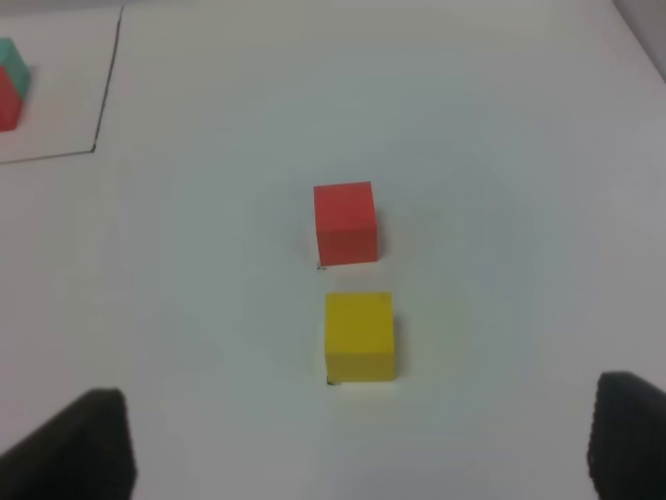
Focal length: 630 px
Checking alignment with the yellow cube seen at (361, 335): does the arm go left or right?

right

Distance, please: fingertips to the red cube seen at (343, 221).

29.1 cm

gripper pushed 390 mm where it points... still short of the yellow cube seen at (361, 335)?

nope

